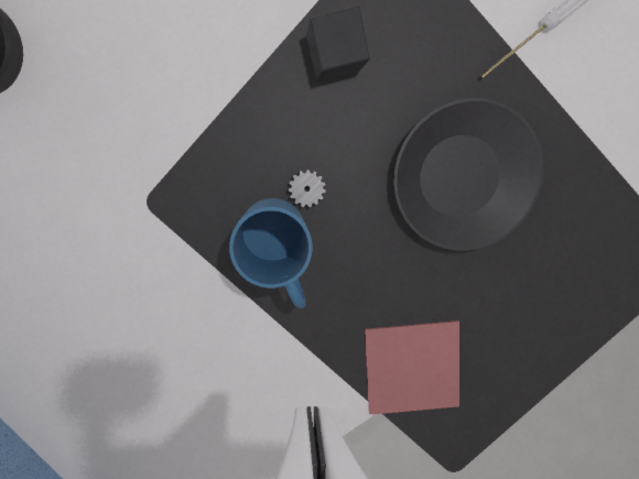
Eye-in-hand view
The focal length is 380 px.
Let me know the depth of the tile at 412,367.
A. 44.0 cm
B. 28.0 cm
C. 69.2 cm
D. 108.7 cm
A
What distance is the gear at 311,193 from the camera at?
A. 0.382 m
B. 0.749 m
A
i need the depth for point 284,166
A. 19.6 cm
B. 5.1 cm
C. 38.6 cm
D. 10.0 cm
C
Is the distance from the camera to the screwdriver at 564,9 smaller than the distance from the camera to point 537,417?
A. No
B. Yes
B
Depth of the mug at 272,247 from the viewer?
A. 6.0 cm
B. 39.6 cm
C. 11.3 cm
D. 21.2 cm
B
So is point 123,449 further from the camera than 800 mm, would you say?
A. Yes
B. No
B
